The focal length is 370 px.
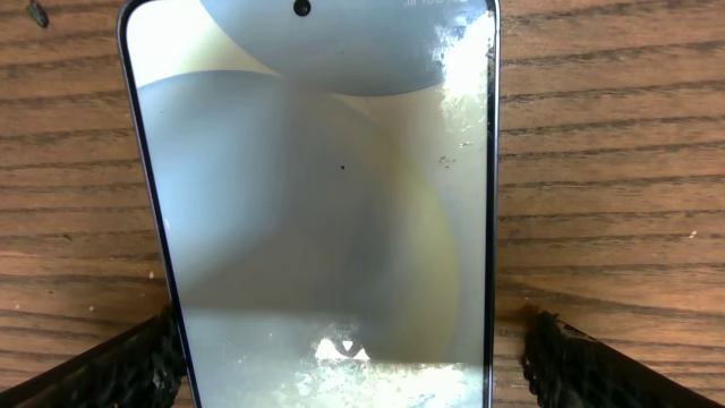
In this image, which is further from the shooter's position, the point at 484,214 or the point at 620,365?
the point at 484,214

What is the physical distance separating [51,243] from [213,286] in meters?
0.042

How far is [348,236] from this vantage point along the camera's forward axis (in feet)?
0.288

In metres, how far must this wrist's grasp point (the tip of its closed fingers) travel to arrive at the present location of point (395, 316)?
0.011

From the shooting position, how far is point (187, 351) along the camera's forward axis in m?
0.097

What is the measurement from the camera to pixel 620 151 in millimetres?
86

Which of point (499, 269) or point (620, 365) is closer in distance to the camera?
point (620, 365)

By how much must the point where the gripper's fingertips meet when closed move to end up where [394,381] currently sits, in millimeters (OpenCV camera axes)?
(9, 13, 3)

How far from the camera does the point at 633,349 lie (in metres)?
0.098

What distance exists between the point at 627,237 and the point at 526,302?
0.029 m

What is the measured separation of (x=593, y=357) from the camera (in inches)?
2.88

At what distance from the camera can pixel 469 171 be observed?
8.4cm

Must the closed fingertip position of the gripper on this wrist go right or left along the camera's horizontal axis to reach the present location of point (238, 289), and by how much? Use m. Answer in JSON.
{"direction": "left", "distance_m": 0.030}

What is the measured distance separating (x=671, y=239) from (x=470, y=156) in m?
0.057

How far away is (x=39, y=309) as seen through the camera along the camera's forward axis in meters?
0.096

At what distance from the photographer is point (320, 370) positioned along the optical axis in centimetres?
9.7

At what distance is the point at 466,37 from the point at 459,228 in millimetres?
42

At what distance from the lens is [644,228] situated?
90 millimetres

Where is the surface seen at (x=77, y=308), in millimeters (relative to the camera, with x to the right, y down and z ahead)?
(-75, 27, 96)

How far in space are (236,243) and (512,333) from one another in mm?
75

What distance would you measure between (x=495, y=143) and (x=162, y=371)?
9.4 cm

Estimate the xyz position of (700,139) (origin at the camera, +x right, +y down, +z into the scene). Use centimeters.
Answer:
(7.9, -1.5, 8.5)

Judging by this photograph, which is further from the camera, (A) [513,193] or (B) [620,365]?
(A) [513,193]

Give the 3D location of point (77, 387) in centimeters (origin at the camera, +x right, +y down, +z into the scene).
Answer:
(-4.8, 3.1, 6.2)
